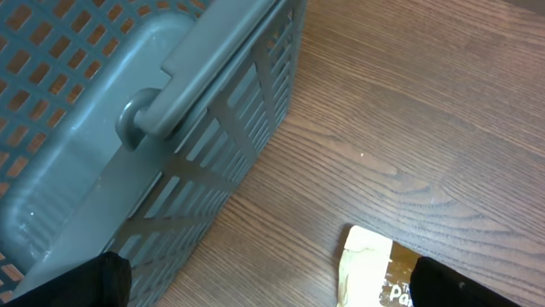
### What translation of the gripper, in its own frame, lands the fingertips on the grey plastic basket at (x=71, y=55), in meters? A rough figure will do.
0.22 meters left, 0.04 meters up, 0.28 meters forward

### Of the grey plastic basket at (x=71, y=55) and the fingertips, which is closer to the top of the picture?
the grey plastic basket at (x=71, y=55)

